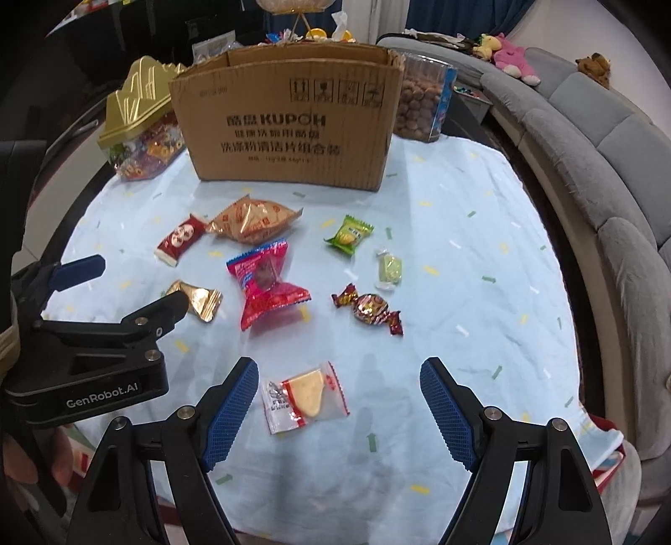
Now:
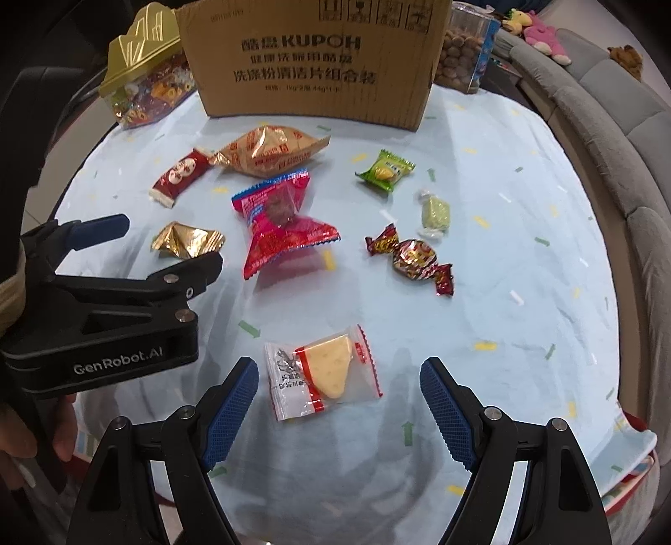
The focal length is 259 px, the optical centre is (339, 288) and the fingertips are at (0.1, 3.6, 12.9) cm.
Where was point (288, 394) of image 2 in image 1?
[278, 414]
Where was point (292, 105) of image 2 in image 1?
[271, 173]
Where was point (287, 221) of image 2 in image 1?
[271, 287]
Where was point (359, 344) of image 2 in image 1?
[329, 376]
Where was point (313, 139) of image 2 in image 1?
[289, 211]
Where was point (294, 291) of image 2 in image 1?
[279, 338]
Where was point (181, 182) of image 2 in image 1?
[182, 245]
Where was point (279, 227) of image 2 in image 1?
[265, 291]
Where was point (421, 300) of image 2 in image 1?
[377, 340]
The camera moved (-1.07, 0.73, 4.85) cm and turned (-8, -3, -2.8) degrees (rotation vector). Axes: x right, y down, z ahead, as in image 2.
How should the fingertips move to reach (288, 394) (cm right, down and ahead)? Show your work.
Same point in image 1: (278, 414)
Lens distortion: too large to triangulate
Estimated depth ~ 12.4 cm
Right of the camera ~ -2.6 cm
Down from the camera ~ 5.5 cm
From the fingertips = (right, down, depth) - fingertips = (-2.6, 5.5, 12.4) - (0.1, 3.6, 12.9) = (-2.7, 1.9, -0.5) cm
Between the fingers? maybe
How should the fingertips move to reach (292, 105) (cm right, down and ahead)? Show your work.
Same point in image 1: (271, 173)
Lens distortion: too large to triangulate
Estimated depth ~ 20.3 cm
Right of the camera ~ -4.6 cm
Down from the camera ~ -17.8 cm
From the fingertips = (right, down, depth) - fingertips = (-4.6, -17.8, 20.3) - (0.1, 3.6, 12.9) = (-4.7, -21.4, 7.4) cm
Between the fingers? no
